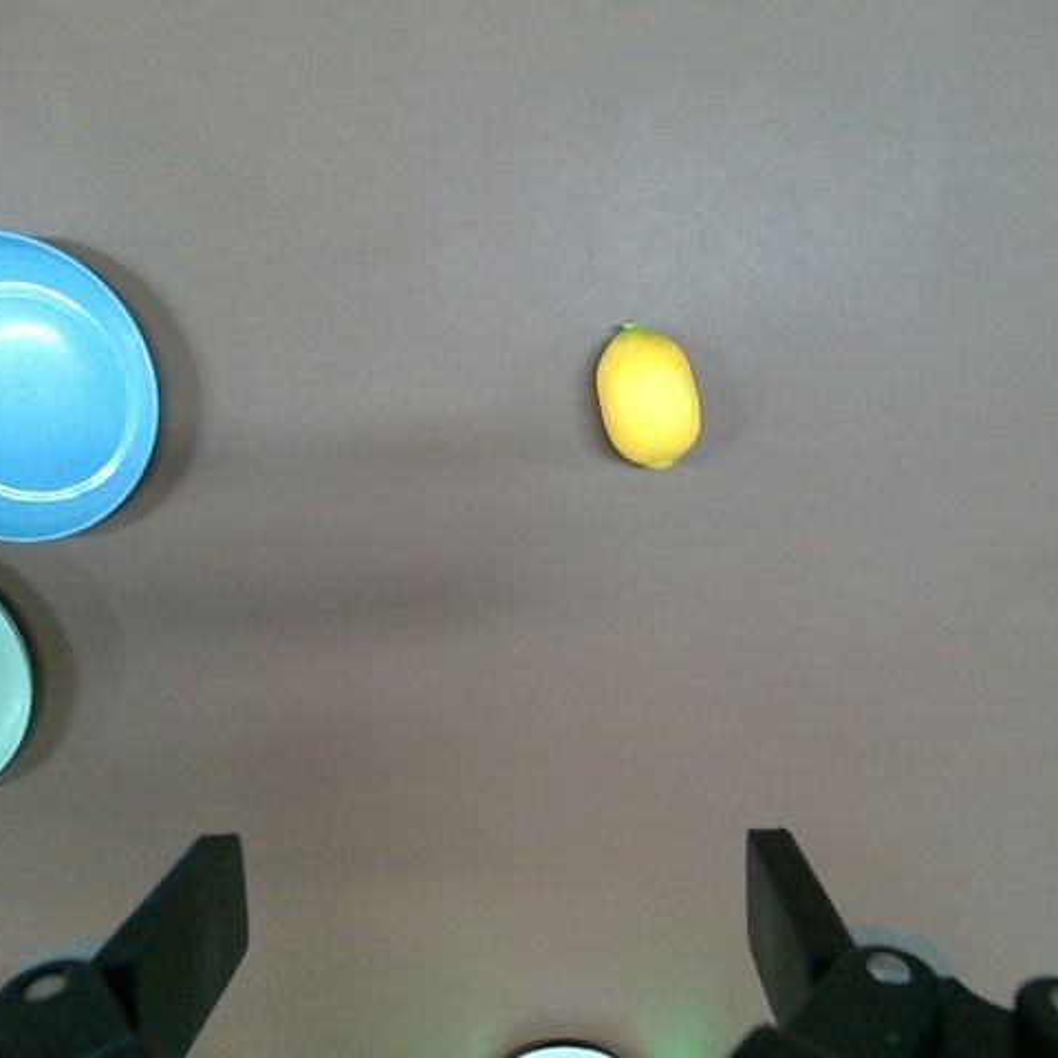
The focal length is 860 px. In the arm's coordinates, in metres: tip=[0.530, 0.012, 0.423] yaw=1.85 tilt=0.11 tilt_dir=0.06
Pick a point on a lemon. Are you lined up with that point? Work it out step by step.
Lemon: at (649, 402)
Spot straight below the gripper: (547, 478)
Error right in the image ≈ 0.063 m
Error up in the image ≈ 0.055 m
Image right, in the arm's axes = (cos(yaw), sin(yaw)) = (cos(1.85), sin(1.85)) = (-0.276, 0.961)
Image up, in the arm's axes = (-sin(yaw), cos(yaw)) = (-0.961, -0.276)
Move = error right * image right + error up * image up = 0.063 * (-0.276, 0.961) + 0.055 * (-0.961, -0.276) = (-0.070, 0.045) m
Goal = tip + move = (0.530, 0.012) + (-0.070, 0.045) = (0.460, 0.057) m
Length of the move = sqrt((-0.070)^2 + 0.045^2) = 0.083 m
Lined up (within 0.02 m)? 0.083 >= 0.02, so no
